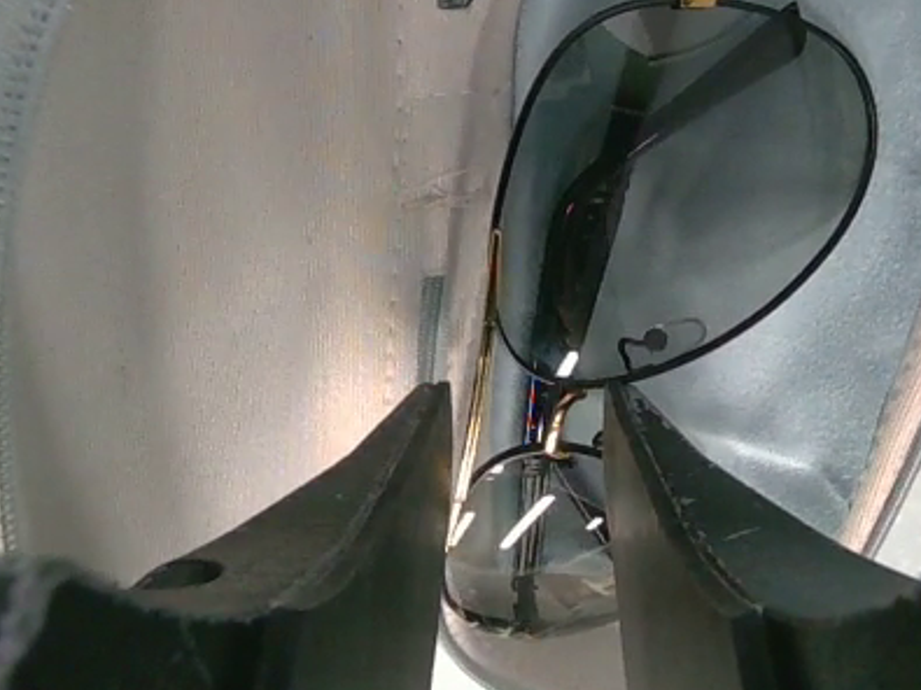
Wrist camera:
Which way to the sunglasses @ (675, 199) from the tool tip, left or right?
right
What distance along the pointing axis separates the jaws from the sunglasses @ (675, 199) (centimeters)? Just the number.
2.3
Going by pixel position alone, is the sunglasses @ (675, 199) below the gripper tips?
no
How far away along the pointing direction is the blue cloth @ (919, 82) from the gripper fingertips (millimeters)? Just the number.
27
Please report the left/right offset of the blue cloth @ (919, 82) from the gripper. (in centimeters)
right: 6.0
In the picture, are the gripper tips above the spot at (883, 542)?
yes
